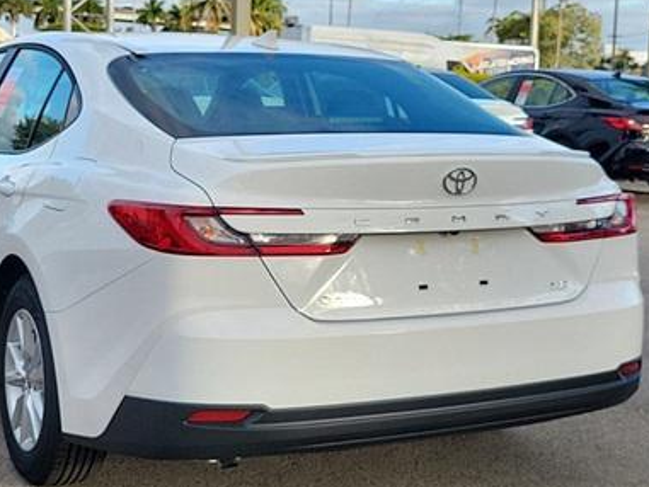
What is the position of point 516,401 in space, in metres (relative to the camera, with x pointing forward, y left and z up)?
(3.37, -0.58, -0.48)

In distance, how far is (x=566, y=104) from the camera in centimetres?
1347

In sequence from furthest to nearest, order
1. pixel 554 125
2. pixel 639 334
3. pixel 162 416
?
pixel 554 125 > pixel 639 334 > pixel 162 416

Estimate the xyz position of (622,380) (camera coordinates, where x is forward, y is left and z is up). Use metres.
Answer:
(3.65, -0.97, -0.45)

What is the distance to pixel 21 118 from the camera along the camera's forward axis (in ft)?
14.0

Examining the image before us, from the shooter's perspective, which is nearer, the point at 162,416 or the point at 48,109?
the point at 162,416

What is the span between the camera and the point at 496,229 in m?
3.35

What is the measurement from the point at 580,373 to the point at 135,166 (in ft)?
5.04

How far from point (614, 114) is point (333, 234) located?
33.9 feet

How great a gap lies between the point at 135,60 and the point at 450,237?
1396mm

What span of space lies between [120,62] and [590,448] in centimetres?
238

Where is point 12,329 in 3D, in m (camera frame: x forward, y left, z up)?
(3.86, 1.10, -0.30)

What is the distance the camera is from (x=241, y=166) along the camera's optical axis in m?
3.10

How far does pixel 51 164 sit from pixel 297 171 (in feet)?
3.39

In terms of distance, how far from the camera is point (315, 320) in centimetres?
310

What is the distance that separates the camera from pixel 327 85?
4.16 metres

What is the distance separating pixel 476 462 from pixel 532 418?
0.90m

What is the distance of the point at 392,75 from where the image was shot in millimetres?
4388

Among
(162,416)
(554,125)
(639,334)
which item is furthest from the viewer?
(554,125)

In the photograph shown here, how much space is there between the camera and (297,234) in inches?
121

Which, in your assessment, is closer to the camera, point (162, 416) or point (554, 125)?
point (162, 416)

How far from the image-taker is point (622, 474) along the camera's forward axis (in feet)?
13.7
